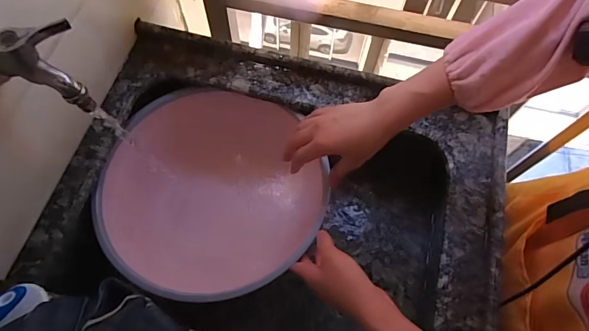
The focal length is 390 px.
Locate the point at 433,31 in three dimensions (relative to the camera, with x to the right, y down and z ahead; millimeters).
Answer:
(205, -198, 581)

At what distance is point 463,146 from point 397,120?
17.7 centimetres

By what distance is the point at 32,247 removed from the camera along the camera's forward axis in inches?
19.23

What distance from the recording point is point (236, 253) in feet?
2.091

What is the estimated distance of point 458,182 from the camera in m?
0.530

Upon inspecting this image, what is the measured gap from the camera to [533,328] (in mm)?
473

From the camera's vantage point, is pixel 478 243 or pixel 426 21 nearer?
pixel 478 243

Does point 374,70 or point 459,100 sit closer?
point 459,100

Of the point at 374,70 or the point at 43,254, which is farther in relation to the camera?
the point at 374,70

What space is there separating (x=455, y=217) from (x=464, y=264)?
0.060m

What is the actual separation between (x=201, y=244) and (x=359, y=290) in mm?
328

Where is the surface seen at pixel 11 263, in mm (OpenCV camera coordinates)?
(-334, 116, 472)

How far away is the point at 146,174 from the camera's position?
0.646 meters

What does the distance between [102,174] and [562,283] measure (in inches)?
22.91

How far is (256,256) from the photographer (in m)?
0.636

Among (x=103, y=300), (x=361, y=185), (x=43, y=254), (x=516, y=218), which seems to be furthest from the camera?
(x=361, y=185)

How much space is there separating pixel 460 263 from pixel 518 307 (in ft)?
0.274

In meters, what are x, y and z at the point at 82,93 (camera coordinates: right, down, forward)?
(-0.208, -0.070, 0.395)

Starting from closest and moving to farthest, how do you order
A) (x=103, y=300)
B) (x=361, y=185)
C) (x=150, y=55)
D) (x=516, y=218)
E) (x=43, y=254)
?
(x=103, y=300) → (x=43, y=254) → (x=516, y=218) → (x=150, y=55) → (x=361, y=185)

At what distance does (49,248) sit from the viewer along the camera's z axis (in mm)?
491

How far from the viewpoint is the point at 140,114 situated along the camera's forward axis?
59.5 cm

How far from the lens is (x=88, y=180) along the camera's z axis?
527 millimetres

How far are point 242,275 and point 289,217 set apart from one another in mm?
120
